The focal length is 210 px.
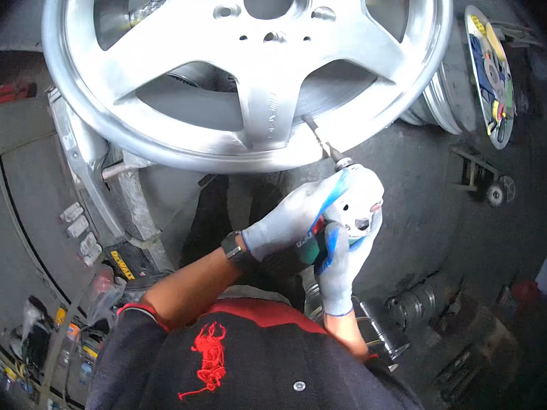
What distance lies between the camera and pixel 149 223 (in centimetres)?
113.1

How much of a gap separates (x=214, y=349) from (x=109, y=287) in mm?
1111

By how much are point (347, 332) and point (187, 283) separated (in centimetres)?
27.7

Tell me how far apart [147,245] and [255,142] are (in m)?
0.391

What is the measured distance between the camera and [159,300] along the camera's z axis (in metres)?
0.245

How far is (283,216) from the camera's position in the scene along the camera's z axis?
0.859ft

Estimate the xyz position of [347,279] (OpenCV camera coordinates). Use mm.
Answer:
(108, 108, 278)

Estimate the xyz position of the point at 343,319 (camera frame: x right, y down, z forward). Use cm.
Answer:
(11.8, 19.0, 29.7)

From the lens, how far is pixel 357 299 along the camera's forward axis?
1.461 m

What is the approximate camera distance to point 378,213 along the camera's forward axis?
26.9 cm

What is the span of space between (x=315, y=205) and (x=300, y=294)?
14.09 inches

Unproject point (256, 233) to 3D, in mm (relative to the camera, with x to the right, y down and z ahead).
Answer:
(-21, 37, 268)

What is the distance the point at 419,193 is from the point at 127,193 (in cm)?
205.6

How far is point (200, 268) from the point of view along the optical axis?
0.866ft

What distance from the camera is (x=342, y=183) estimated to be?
234 mm

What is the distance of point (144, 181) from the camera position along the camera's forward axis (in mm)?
1045

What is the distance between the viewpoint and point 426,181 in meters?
1.337

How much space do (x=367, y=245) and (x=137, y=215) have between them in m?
1.275
